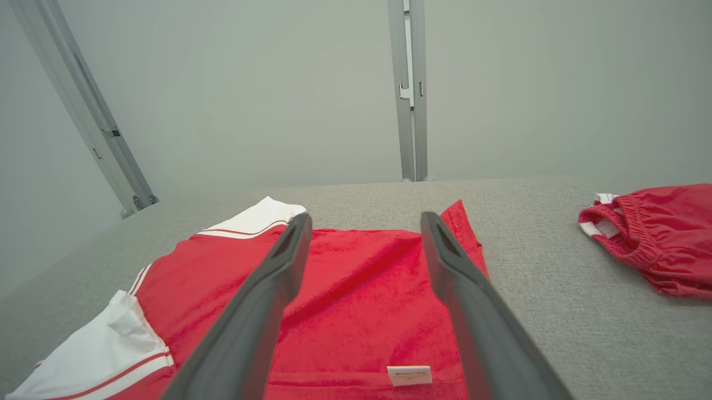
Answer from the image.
Q: How much extra depth does the spot at pixel (x=166, y=220) have over the spot at pixel (x=578, y=200)?
A: The spot at pixel (x=166, y=220) is 0.155 m farther back.
Q: Please tell me the depth of the spot at pixel (x=57, y=311) as seen from the camera.
A: Around 0.334 m.
Q: In this picture, how far from the camera is the spot at pixel (x=598, y=134)?
A: Maybe 0.643 m.
Q: What's the front-to-back distance from the spot at pixel (x=292, y=351) to the spot at pixel (x=105, y=70), relative to the camera?
A: 0.596 m, approximately.
Q: Find the distance between the spot at pixel (x=363, y=64) and the camera.
A: 0.687 m, roughly.
Q: how far away is the spot at pixel (x=292, y=351) from the spot at pixel (x=166, y=220)
A: approx 0.427 m
